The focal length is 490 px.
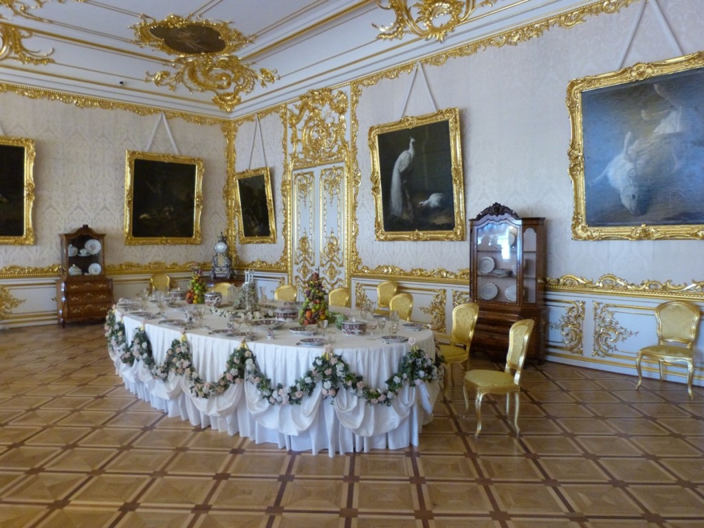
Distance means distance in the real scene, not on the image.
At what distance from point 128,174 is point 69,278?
233 cm

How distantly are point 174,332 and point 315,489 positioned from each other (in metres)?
1.93

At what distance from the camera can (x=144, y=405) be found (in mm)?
4758

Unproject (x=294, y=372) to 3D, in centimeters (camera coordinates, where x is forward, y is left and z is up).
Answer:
(362, 42, -80)

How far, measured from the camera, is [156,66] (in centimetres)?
977

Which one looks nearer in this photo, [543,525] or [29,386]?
[543,525]

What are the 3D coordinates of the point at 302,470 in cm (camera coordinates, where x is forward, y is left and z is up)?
(340, 34, -142)

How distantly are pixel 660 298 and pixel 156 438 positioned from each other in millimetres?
5321

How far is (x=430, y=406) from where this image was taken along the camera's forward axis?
388 centimetres

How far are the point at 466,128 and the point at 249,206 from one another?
5.41 metres

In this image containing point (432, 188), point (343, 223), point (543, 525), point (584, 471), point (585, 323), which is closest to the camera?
point (543, 525)

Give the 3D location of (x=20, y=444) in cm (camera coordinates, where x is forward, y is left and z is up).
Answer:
(380, 255, -139)

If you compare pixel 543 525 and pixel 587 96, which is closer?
pixel 543 525

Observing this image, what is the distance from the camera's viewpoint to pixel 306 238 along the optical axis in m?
9.56

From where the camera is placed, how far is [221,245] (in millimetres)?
10516

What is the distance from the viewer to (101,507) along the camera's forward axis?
2.92 m

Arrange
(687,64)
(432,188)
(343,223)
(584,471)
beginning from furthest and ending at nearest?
(343,223) > (432,188) > (687,64) > (584,471)

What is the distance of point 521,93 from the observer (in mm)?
6453

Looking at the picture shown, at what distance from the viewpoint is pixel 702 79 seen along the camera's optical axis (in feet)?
16.5

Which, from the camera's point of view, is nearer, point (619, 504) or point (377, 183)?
point (619, 504)

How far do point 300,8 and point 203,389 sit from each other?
599 cm

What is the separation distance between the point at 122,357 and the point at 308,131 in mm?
5887

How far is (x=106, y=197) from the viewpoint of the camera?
31.7 feet
